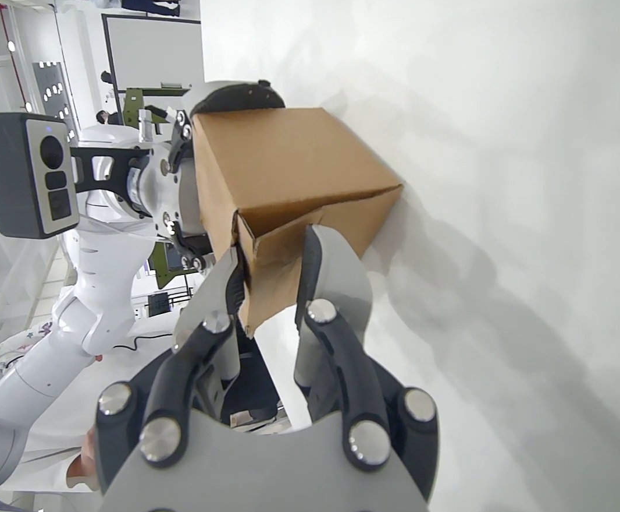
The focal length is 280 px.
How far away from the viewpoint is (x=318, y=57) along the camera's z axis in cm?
17.2

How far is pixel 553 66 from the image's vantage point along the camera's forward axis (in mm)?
77

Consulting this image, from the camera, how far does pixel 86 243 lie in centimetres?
29.5

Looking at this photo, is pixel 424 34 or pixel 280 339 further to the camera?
pixel 280 339

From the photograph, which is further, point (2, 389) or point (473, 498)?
point (2, 389)

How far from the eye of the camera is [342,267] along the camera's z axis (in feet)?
0.316

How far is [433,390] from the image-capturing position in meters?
0.146

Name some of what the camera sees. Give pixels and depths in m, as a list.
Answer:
- carton [289, 169]: 0.123 m

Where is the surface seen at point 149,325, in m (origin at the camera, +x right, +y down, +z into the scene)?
(-0.494, 0.213, 0.795)

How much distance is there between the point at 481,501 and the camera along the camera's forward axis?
0.129m

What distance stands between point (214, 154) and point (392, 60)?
0.307 ft

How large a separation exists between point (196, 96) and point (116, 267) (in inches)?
12.24

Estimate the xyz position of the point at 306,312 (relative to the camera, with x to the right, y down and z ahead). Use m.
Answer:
(-0.001, 0.017, 0.086)

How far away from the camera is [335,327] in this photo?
8.2cm

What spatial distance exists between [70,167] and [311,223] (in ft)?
0.504

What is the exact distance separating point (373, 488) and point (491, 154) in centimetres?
10.6

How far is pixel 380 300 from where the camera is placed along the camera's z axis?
0.171 m

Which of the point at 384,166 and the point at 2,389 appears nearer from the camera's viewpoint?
the point at 384,166
